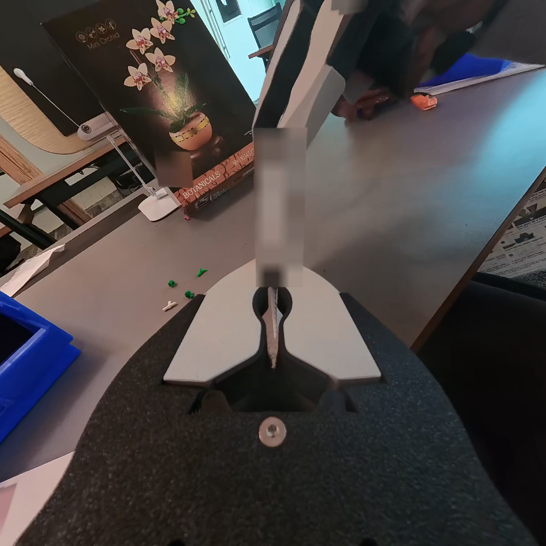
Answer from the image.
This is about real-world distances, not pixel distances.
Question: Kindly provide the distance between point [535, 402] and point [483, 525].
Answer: Roughly 24 centimetres in a straight line.

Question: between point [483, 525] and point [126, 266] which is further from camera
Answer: The farther one is point [126, 266].

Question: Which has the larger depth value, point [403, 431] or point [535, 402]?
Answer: Point [535, 402], by depth.

